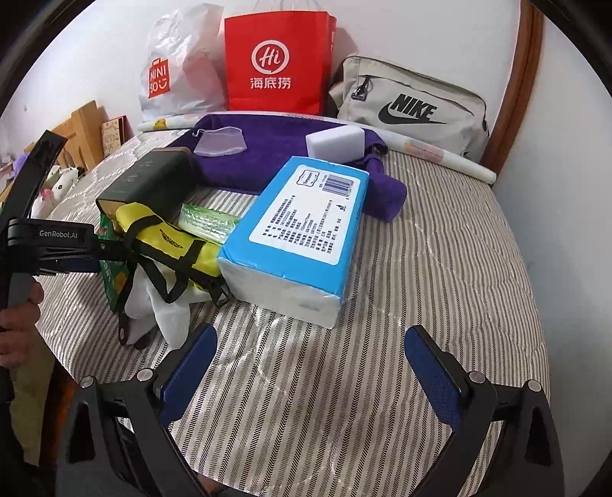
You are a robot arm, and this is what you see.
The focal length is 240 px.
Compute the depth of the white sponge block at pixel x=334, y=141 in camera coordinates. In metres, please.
0.29 m.
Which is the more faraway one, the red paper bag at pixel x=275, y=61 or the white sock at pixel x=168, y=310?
The red paper bag.
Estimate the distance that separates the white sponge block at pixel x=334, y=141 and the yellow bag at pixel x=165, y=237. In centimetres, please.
24 cm.
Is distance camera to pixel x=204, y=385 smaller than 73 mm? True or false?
False.
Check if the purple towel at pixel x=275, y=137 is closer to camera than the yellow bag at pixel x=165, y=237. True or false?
False.
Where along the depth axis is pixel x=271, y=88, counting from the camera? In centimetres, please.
42 cm.
